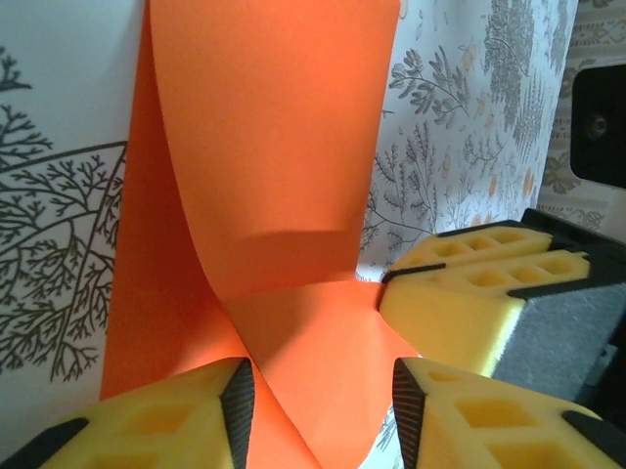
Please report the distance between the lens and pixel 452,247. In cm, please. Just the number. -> 14.1
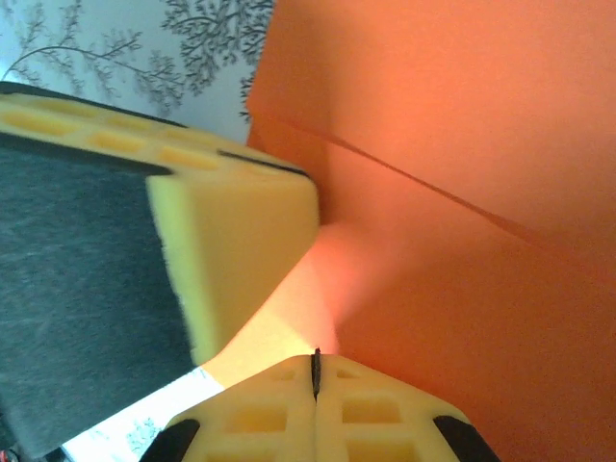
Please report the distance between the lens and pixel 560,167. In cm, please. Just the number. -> 6.2
